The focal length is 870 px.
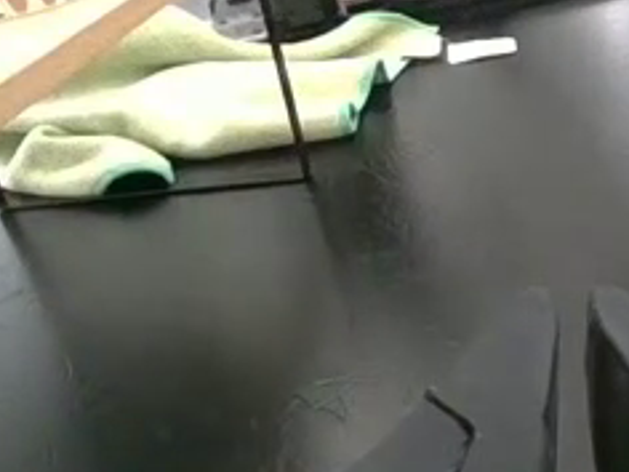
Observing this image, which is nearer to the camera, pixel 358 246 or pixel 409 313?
pixel 409 313

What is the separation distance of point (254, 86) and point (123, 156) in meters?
0.098

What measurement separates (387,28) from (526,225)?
316 mm

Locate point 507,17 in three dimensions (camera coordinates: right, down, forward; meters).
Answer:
(0.159, -0.181, 0.691)

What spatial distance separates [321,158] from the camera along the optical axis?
21.21 inches

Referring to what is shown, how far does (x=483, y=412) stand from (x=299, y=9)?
2.225ft

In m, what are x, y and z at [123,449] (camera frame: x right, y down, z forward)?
(-0.070, 0.081, 0.357)

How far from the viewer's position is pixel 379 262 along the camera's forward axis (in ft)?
1.382

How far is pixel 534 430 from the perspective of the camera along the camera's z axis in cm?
6.7

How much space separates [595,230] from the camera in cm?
39.2

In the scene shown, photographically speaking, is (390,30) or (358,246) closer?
(358,246)

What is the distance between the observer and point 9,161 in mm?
596

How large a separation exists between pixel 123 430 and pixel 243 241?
0.137 metres

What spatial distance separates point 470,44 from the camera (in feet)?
2.140

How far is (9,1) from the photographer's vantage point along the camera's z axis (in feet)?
1.162

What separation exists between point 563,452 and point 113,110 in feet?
1.353

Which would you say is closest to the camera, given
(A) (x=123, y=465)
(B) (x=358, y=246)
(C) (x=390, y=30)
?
(A) (x=123, y=465)

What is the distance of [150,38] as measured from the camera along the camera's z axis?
25.50 inches

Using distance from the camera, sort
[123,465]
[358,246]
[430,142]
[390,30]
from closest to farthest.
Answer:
[123,465] → [358,246] → [430,142] → [390,30]

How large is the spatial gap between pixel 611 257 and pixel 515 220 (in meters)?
0.061

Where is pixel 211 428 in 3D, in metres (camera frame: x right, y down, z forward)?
(-0.037, 0.073, 0.352)

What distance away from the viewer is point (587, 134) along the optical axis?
47.7 centimetres

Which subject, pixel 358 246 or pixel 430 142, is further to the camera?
pixel 430 142
